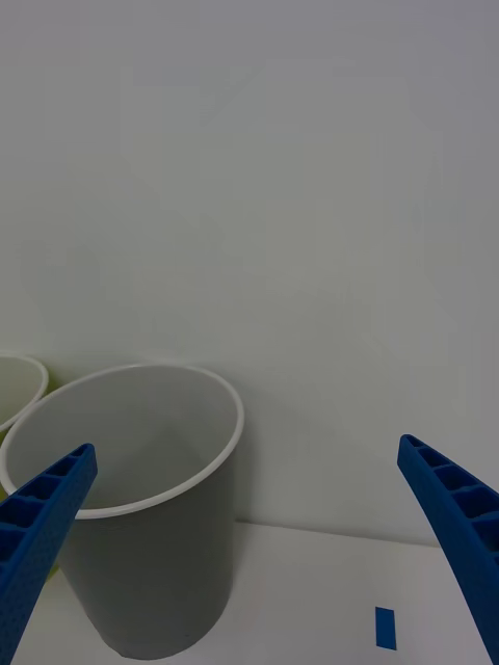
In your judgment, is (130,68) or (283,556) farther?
(283,556)

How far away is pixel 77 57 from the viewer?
0.35 meters

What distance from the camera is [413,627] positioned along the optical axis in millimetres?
405

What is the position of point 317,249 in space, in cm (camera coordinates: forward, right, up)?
(36.3, 6.4, 7.6)

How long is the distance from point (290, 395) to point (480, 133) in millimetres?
285

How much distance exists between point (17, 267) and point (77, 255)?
0.08 metres

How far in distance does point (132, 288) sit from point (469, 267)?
315 mm

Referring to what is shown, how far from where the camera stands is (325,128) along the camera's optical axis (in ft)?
1.06

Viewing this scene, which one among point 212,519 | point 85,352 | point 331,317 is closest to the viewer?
point 212,519

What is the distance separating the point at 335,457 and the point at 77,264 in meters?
0.35

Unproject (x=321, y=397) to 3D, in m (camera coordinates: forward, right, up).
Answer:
(0.431, 0.080, -0.065)

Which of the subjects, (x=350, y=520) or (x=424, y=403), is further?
(x=350, y=520)

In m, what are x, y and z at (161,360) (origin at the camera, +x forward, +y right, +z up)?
(0.454, -0.093, -0.027)

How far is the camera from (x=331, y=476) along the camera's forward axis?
1.567 ft

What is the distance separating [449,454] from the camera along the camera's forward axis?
43.0 centimetres

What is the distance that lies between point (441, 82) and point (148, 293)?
1.009 feet

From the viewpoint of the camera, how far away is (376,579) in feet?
1.48

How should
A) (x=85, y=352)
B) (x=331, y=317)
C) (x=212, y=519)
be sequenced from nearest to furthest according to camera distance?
(x=212, y=519) < (x=331, y=317) < (x=85, y=352)

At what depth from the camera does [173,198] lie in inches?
14.71

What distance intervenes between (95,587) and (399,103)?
45.4 cm

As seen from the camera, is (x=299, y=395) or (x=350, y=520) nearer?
(x=299, y=395)

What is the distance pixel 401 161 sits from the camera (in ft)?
1.05

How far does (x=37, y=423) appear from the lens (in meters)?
0.38
